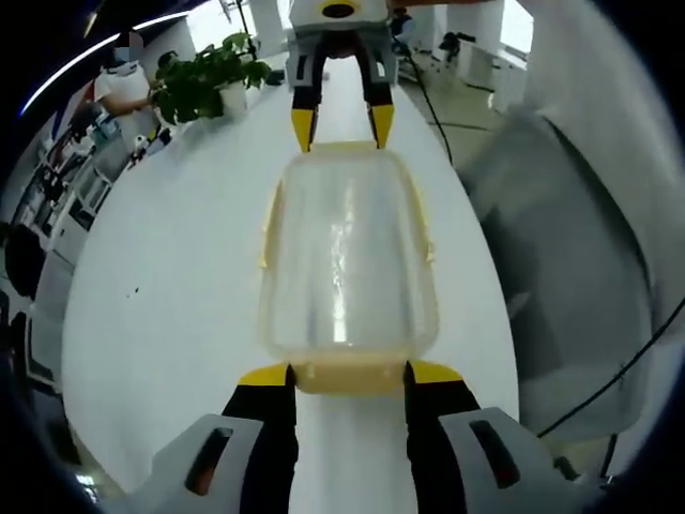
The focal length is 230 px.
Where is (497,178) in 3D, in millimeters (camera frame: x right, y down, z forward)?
(234, -124, 286)

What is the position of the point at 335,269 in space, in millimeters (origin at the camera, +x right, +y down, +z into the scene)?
(-11, 11, 204)

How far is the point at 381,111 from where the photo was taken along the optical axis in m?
0.17

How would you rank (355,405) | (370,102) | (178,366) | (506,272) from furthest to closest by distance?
(506,272) → (178,366) → (355,405) → (370,102)

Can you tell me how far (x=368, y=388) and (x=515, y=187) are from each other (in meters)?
0.33

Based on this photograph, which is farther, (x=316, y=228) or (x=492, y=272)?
(x=492, y=272)

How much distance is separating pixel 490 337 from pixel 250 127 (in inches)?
25.67

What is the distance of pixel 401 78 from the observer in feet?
8.02

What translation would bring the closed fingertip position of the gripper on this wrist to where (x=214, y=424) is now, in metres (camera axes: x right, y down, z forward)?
(-0.039, 0.001, -0.078)

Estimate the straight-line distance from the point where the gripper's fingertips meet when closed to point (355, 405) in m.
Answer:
0.12

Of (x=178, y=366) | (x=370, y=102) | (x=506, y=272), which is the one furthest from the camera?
(x=506, y=272)

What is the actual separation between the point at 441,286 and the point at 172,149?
2.752 ft

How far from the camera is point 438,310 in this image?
0.24m

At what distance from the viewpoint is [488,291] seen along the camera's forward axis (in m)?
0.24

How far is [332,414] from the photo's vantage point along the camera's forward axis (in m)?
0.19

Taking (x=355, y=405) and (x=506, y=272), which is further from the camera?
(x=506, y=272)

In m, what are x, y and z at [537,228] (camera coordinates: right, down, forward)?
(0.254, -0.039, 0.224)

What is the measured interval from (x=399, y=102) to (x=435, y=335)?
55.9 centimetres

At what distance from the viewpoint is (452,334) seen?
225mm

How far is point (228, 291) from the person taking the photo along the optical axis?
26.9cm

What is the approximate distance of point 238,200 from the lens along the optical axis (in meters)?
0.35

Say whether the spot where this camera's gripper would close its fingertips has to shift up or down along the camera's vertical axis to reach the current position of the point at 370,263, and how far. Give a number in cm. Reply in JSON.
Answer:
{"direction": "up", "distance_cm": 4.5}

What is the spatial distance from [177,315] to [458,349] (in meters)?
0.38

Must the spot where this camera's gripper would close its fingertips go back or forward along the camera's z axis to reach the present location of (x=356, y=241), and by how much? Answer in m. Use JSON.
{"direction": "forward", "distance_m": 0.089}

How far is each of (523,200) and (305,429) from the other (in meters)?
0.40

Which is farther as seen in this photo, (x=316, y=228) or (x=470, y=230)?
(x=470, y=230)

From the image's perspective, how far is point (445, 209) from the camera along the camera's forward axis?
1.006ft
